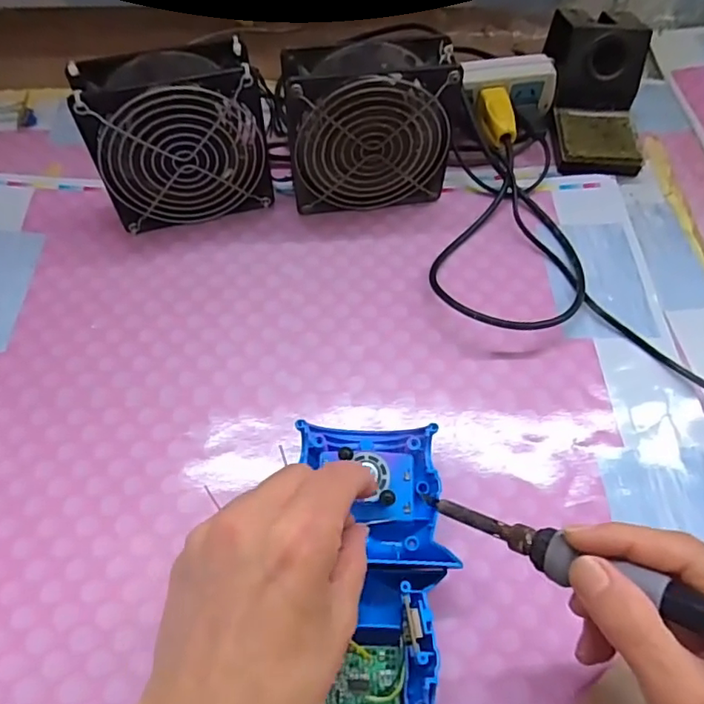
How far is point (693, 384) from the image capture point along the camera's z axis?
0.377m

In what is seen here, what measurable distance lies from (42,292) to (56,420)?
4.26 inches

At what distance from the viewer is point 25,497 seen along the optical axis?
0.338m

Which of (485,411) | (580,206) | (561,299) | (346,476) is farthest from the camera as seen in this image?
(580,206)

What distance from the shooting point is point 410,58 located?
390 mm

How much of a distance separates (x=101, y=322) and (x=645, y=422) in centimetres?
37.8

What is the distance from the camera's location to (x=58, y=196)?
1.537 feet

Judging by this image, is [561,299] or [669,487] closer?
[669,487]

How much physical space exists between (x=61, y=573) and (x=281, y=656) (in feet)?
0.612

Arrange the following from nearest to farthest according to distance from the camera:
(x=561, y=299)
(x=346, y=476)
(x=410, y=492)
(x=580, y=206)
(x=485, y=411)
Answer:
(x=346, y=476), (x=410, y=492), (x=485, y=411), (x=561, y=299), (x=580, y=206)

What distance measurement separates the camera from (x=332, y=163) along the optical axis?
1.380ft

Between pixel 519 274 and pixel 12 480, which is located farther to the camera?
pixel 519 274

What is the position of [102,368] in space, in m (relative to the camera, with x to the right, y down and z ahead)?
(-0.169, 0.011, 0.384)

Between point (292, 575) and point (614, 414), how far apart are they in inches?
10.33

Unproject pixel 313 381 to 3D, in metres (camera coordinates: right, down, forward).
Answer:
(-0.026, 0.020, 0.383)

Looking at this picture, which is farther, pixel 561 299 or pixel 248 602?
pixel 561 299

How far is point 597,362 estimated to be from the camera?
15.38 inches

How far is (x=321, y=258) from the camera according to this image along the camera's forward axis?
0.437 meters

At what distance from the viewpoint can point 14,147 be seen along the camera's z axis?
50.3 centimetres

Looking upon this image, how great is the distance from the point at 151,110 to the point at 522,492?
0.341 meters

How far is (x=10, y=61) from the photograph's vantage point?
1.896ft

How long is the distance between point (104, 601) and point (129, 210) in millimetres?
277

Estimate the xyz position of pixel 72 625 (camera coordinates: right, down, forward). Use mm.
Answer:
(-149, 145, 301)
